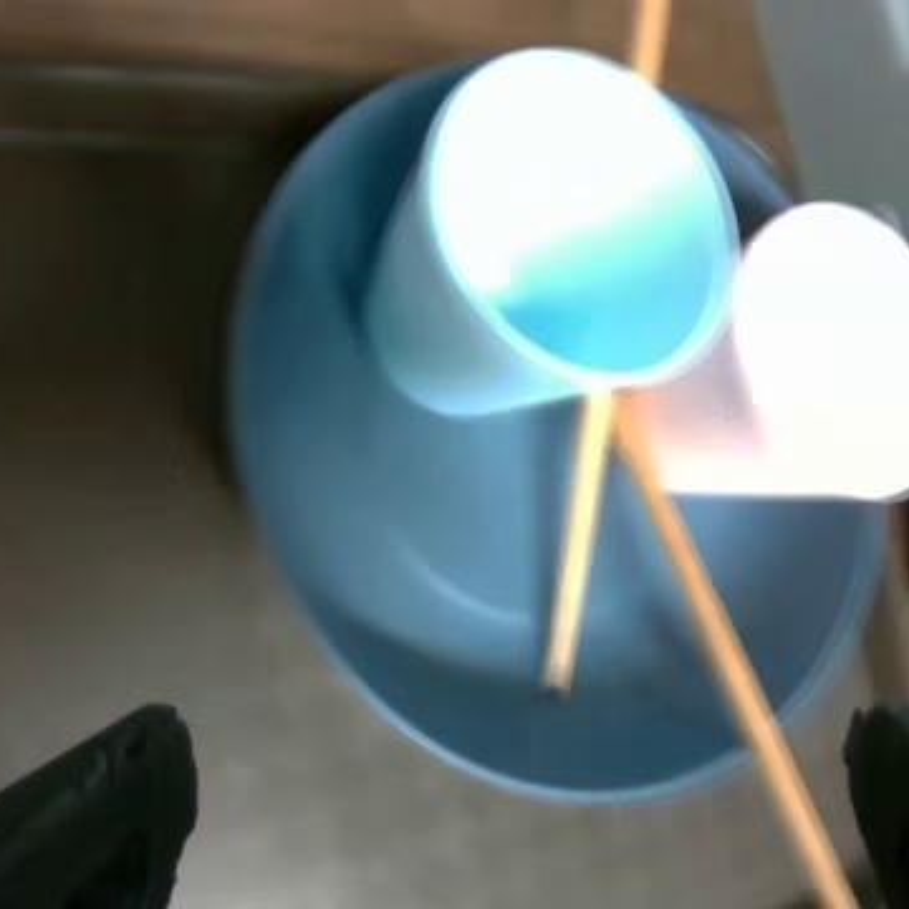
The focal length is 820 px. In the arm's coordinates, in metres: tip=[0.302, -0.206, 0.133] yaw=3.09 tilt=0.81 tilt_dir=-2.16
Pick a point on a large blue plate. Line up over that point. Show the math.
Large blue plate: pixel (405, 496)
Going straight down, the gripper lands at: (262, 683)
Error right in the picture: about 0.035 m
Error up in the picture: about 0.052 m
Picture right, in the arm's axes = (cos(yaw), sin(yaw)) = (cos(3.09), sin(3.09)) = (-0.999, 0.052)
Picture up, in the arm's axes = (-sin(yaw), cos(yaw)) = (-0.052, -0.999)
Move = error right * picture right + error up * picture up = 0.035 * (-0.999, 0.052) + 0.052 * (-0.052, -0.999) = (-0.038, -0.050) m
New position = tip + move = (0.302, -0.206) + (-0.038, -0.050) = (0.264, -0.256) m
Length of the move = sqrt((-0.038)^2 + (-0.050)^2) = 0.063 m
Already lined up (within 0.02 m)? 0.063 >= 0.02, so no
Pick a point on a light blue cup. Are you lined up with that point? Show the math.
Light blue cup: pixel (556, 256)
Going straight down, the gripper lands at: (262, 683)
Error right in the picture: about 0.063 m
Error up in the picture: about 0.116 m
Picture right, in the arm's axes = (cos(yaw), sin(yaw)) = (cos(3.09), sin(3.09)) = (-0.999, 0.052)
Picture up, in the arm's axes = (-sin(yaw), cos(yaw)) = (-0.052, -0.999)
Move = error right * picture right + error up * picture up = 0.063 * (-0.999, 0.052) + 0.116 * (-0.052, -0.999) = (-0.069, -0.113) m
New position = tip + move = (0.302, -0.206) + (-0.069, -0.113) = (0.233, -0.319) m
Length of the move = sqrt((-0.069)^2 + (-0.113)^2) = 0.132 m
Lined up (within 0.02 m)? 0.132 >= 0.02, so no
